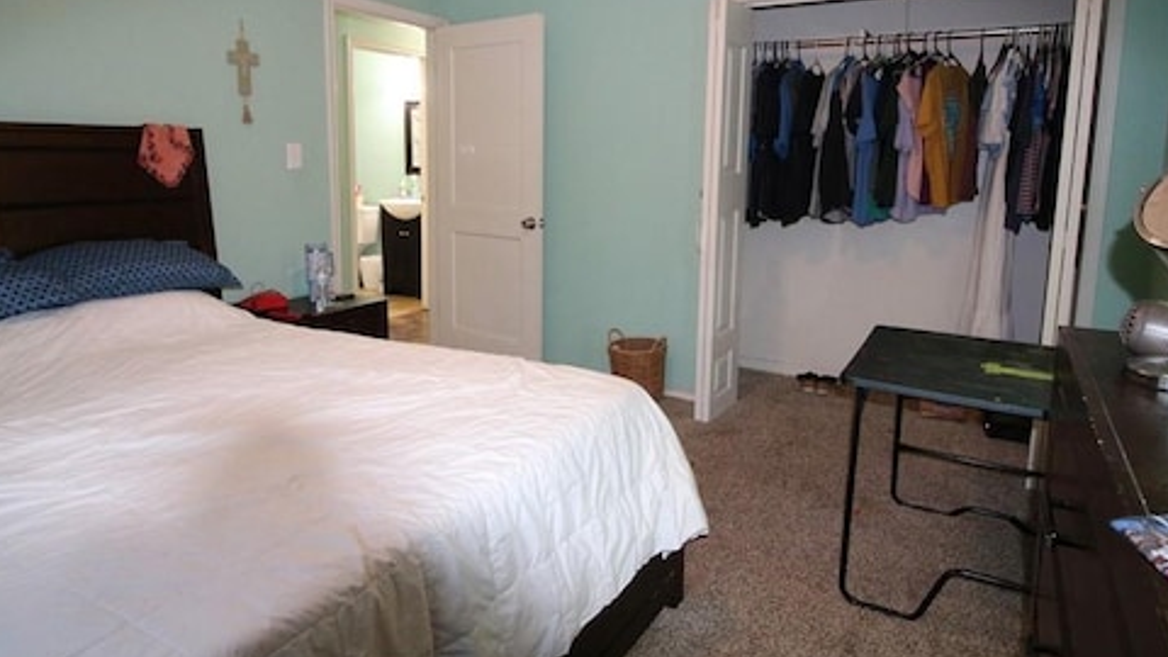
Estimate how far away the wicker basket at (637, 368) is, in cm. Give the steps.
Edges: (657, 336), (657, 400)
Real size ≈ 30.9 cm
Size in the image = 400 − 336 = 64 px
Focal length ≈ 770 px
Depth = focal length × real size ÷ size in the image = 770 × 30.9 ÷ 64 = 371.8 cm
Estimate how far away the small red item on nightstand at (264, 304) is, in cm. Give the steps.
Edges: (237, 302), (292, 313)
Real size ≈ 22.7 cm
Size in the image = √((292 − 237)² + (313 − 302)²) = 56 px
Depth = focal length × real size ÷ size in the image = 770 × 22.7 ÷ 56 = 312.1 cm
